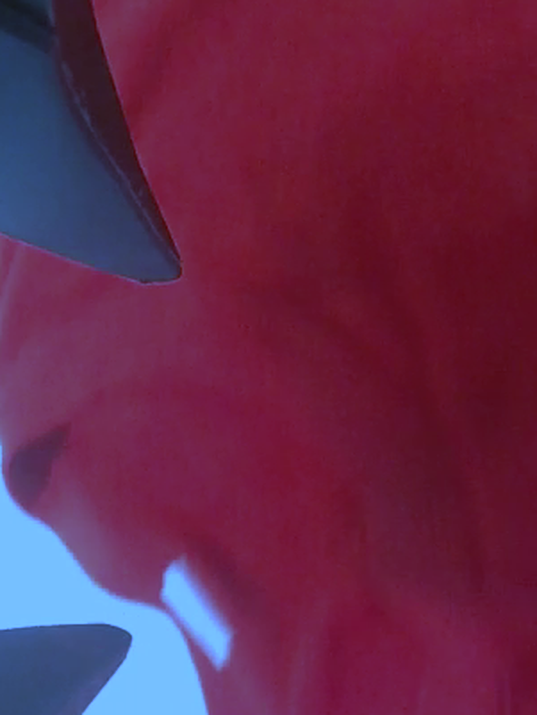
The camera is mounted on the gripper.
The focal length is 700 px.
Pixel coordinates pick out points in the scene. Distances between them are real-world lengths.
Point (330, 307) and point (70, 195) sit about 9 centimetres from each other.
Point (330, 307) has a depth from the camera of 19 centimetres.
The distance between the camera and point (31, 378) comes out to 25 centimetres.
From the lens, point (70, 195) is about 11 centimetres away.
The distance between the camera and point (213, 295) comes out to 21 centimetres.
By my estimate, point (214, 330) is 21 centimetres from the camera.
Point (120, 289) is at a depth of 22 centimetres.
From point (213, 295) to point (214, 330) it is 1 centimetre.
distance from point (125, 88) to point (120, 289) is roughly 6 centimetres
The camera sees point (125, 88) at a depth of 21 centimetres.
